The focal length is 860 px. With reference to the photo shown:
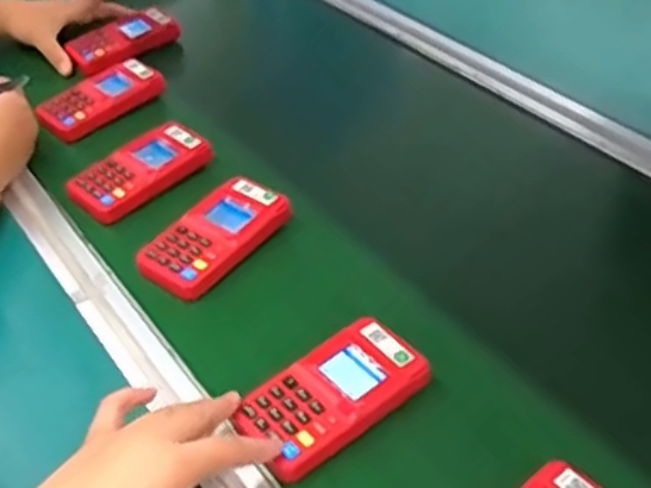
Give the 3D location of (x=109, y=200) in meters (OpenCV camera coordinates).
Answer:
(-0.181, -0.037, 0.705)

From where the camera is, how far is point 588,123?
777 millimetres

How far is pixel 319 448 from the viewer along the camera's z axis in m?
0.521

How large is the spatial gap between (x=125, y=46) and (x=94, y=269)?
334 millimetres

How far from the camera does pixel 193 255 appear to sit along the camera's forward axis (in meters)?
0.650

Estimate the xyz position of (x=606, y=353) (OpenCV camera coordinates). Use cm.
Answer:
(25.6, 10.1, 84.2)

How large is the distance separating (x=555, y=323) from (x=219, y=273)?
40.3 centimetres

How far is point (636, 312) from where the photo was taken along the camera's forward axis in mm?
828

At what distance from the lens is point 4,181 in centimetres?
71.7

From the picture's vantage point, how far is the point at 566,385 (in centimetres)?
85.6

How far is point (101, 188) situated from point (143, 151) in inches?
2.14

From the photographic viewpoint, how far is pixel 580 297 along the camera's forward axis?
0.888 m

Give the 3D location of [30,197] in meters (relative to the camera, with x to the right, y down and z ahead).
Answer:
(-0.255, -0.040, 0.716)

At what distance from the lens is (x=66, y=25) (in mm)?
895

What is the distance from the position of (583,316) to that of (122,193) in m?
0.460

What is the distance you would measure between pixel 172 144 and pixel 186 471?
0.365m

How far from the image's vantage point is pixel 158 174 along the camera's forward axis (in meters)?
0.717
